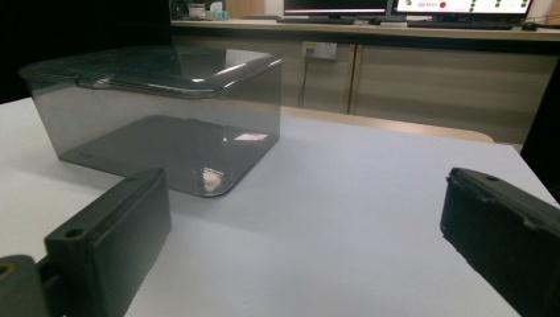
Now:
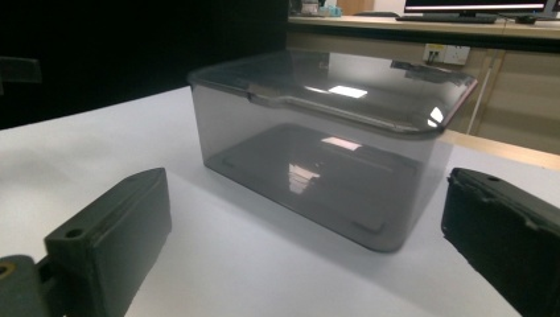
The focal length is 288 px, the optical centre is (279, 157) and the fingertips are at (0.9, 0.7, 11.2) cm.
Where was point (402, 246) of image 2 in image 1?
[230, 190]
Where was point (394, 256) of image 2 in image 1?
[223, 199]
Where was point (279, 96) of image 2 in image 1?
[101, 79]
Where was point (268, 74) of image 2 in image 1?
[100, 63]
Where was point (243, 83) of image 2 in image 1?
[72, 72]
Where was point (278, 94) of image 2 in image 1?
[100, 77]
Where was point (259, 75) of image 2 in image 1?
[90, 65]
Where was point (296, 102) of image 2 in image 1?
[115, 82]
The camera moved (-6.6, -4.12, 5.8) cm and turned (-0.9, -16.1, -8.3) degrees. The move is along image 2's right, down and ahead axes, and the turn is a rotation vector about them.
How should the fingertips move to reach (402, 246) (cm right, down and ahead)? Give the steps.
Match in image 1: (230, 190)
Lens distortion: small
With the camera's turn undone = (230, 190) rotated by (0.9, 16.1, 8.3) degrees = (307, 184)
Disparity in x = 307 - 402 = -95 px
Pixels from centre = 307 - 279 = 28 px
Depth = (focal length * move right - pixels from centre * move ahead) / disparity = (288 * (-6.6) - 28 * 5.8) / (-95) = (-1900.8 - 162.4) / (-95) = -2063.2 / (-95) = 21.7 cm
Right of the camera = (x - centre x) * depth / focal length = (402 - 279) * 21.7 / 288 = 9.3 cm
Down from the camera = (y - centre y) * depth / focal length = (246 - 157) * 21.7 / 288 = 6.7 cm
From the fingertips = (right, down, depth) - fingertips = (9.3, 6.7, 21.7) - (0.9, 0.7, 11.2) = (8.4, 6.0, 10.5) cm
Would closing now pinch that exact spot? no
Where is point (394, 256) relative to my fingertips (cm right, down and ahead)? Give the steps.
Match in image 1: (223, 199)
Lens distortion: small
With the camera's turn undone = (223, 199) rotated by (0.9, 16.1, 8.3) degrees = (299, 191)
Disparity in x = 299 - 394 = -95 px
Pixels from centre = 299 - 279 = 20 px
Depth = (focal length * move right - pixels from centre * move ahead) / disparity = (288 * (-6.6) - 20 * 5.8) / (-95) = (-1900.8 - 116) / (-95) = -2016.8 / (-95) = 21.2 cm
Right of the camera = (x - centre x) * depth / focal length = (394 - 279) * 21.2 / 288 = 8.5 cm
Down from the camera = (y - centre y) * depth / focal length = (256 - 157) * 21.2 / 288 = 7.3 cm
From the fingertips = (right, down, depth) - fingertips = (8.5, 7.3, 21.2) - (0.9, 0.7, 11.2) = (7.6, 6.6, 10.0) cm
Would closing now pinch that exact spot? no
